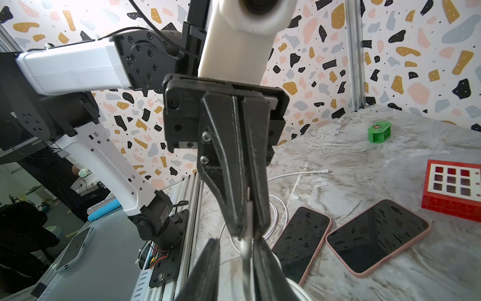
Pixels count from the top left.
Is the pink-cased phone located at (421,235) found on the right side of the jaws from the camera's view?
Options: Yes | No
Yes
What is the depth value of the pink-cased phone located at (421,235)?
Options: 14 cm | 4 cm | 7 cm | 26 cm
26 cm
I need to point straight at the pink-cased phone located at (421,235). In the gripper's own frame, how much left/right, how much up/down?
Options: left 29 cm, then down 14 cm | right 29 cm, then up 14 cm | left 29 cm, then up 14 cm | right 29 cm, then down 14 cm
right 29 cm, then down 14 cm
